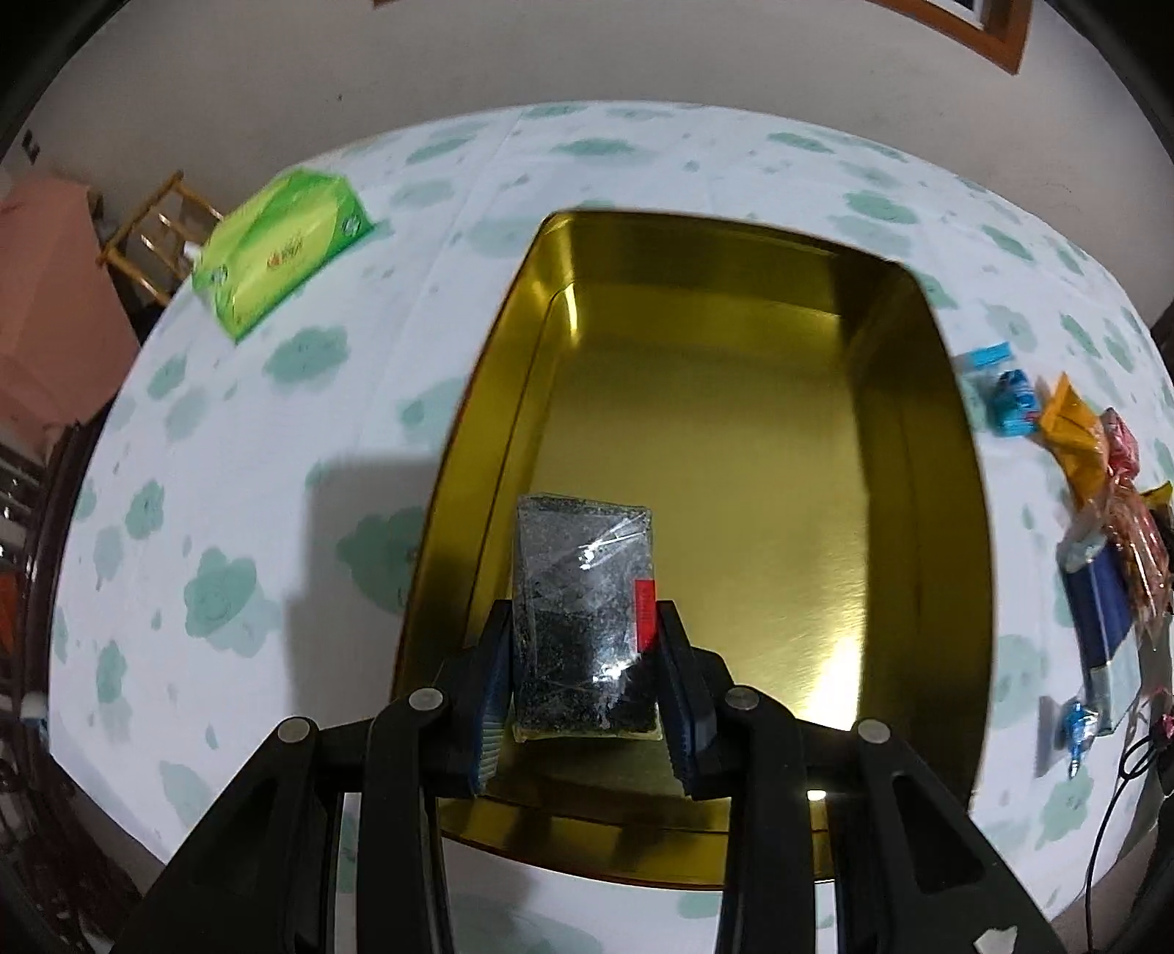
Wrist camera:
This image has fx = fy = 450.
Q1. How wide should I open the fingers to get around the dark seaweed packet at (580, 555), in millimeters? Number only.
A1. 30

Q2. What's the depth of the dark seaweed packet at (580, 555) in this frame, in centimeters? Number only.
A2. 11.2

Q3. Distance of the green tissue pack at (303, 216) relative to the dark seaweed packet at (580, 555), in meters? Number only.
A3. 0.303

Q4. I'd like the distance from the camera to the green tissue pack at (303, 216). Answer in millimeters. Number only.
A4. 220

